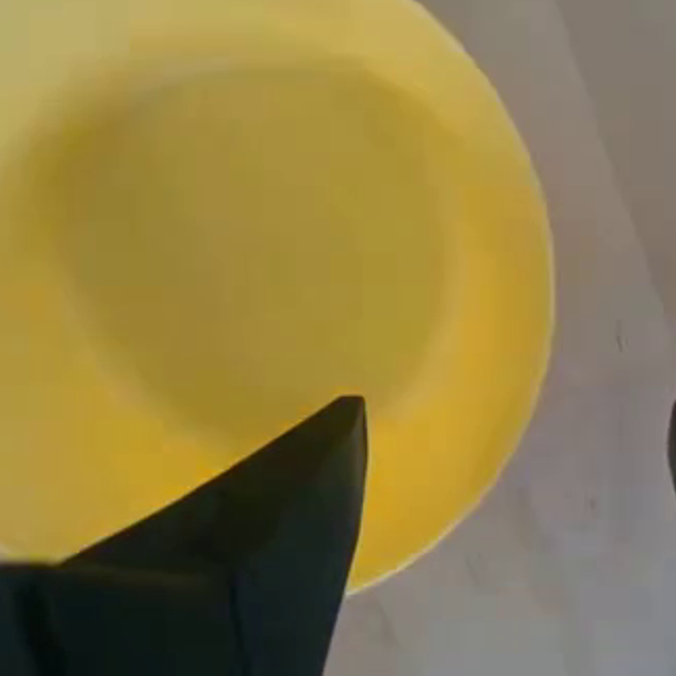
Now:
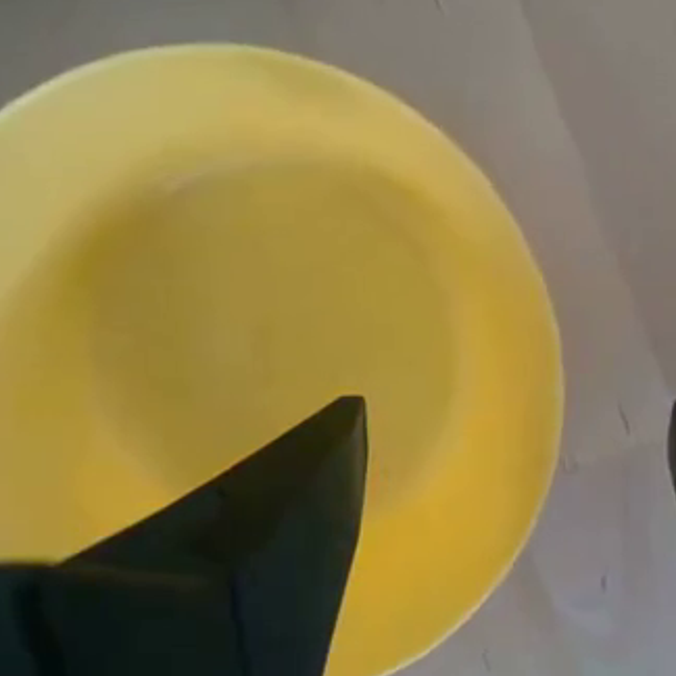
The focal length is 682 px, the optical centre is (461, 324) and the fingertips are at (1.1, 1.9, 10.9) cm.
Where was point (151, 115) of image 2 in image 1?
[119, 1]
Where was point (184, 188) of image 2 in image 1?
[160, 92]
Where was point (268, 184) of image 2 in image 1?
[248, 87]
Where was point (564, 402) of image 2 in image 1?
[556, 321]
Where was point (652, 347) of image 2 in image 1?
[648, 267]
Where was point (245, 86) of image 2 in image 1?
out of view
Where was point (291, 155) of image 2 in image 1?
[272, 54]
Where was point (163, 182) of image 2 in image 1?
[135, 84]
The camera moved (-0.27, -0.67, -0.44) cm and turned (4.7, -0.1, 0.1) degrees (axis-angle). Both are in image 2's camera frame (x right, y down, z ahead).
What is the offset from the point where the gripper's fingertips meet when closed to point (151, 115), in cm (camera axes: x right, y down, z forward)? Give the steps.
In image 1: (119, 1)
Lens distortion: small
Corrected for the turn = (119, 1) rotated by (-4.7, 0.1, -0.1) degrees = (132, 68)
Shift in y = 68 - 115 = -47 px
Pixels from centre = 68 - 324 = -256 px
Depth = (focal length · move down - pixels from centre · move ahead) / shift = (682 · (-0.67) - (-256) · (-0.44)) / (-47) = (-456.94 - 112.64) / (-47) = -569.58 / (-47) = 12.1 cm
Right of the camera = (x - centre x) · depth / focal length = (151 - 461) · 12.1 / 682 = -5.5 cm
Down from the camera = (y - centre y) · depth / focal length = (115 - 324) · 12.1 / 682 = -3.7 cm
From the fingertips = (right, down, depth) - fingertips = (-5.5, -3.7, 12.1) - (1.1, 1.9, 10.9) = (-6.6, -5.6, 1.2) cm
Would the fingertips close on that exact spot? no
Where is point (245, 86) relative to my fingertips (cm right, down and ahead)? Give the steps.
In image 1: out of view, so can't triangulate
Estimated depth ≈ 11.2 cm
Right of the camera = (x - centre x) · depth / focal length = (245 - 461) · 11.2 / 682 = -3.5 cm
Down from the camera = (y - centre y) · depth / focal length = (86 - 324) · 11.2 / 682 = -3.9 cm
From the fingertips = (right, down, depth) - fingertips = (-3.5, -3.9, 11.2) - (1.1, 1.9, 10.9) = (-4.6, -5.8, 0.3) cm
Would the fingertips close on that exact spot? no
